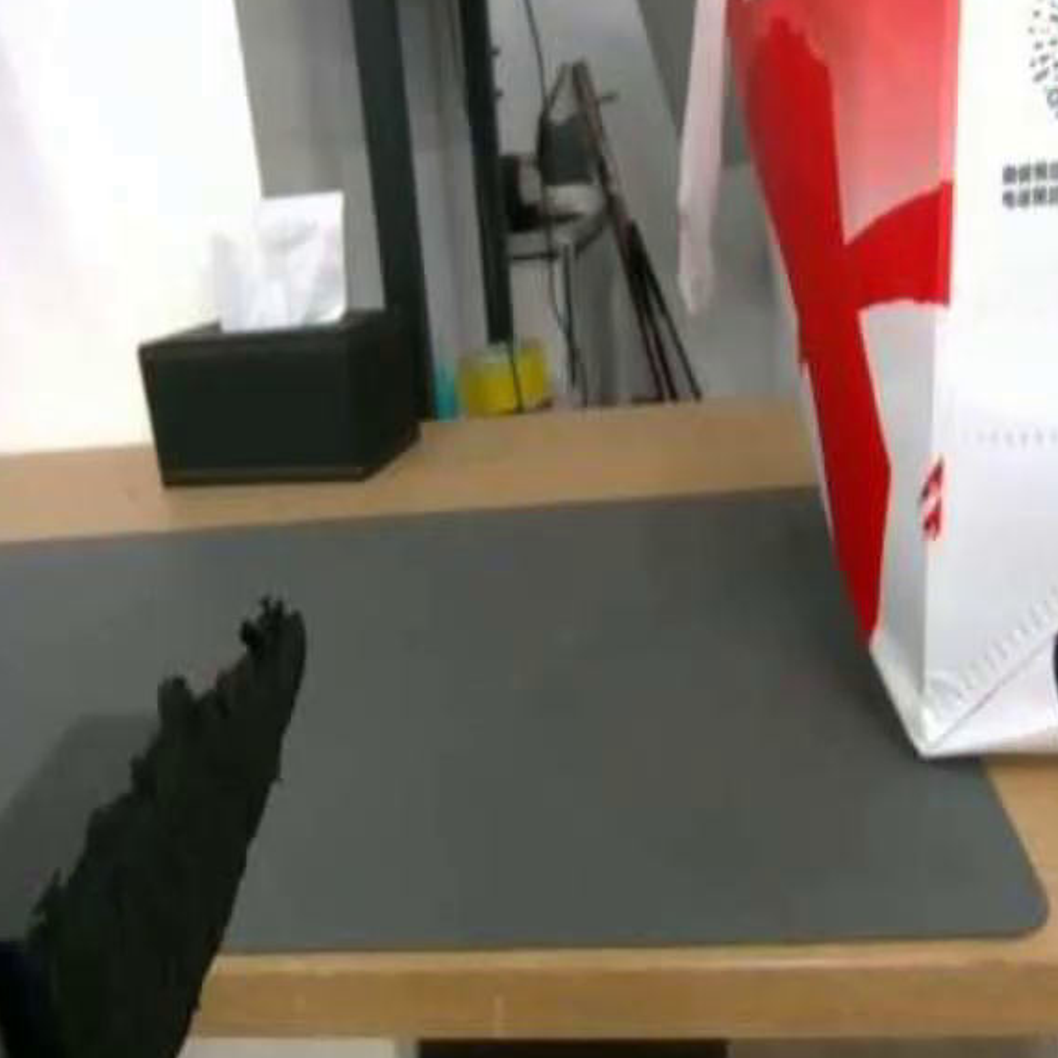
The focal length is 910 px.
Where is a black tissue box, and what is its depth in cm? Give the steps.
Location: (315, 401)
Edge pixels: (150, 413), (415, 389)
Size in the image = sqrt((415 - 150)^2 + (413 - 389)^2) = 266 px
Physical size ≈ 22.8 cm
Distance from the camera = focal length * physical size / size in the image = 910 * 22.8 / 266 = 78.0 cm
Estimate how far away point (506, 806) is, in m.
0.374
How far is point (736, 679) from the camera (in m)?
0.440
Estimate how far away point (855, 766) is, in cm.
37.5
